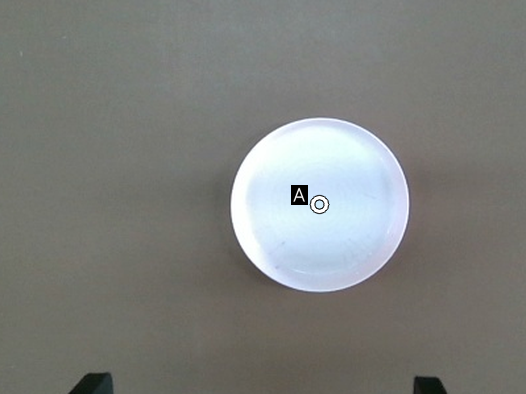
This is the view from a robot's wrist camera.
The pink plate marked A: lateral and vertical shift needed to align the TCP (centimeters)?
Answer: Relative to where the gripper currently aims, the pink plate marked A lies 3.4 cm to the right and 1.3 cm up.
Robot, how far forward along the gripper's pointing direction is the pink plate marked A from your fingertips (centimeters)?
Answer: Only counting the approach direction, the pink plate marked A is forward of the fingertip plane by 38.6 cm.
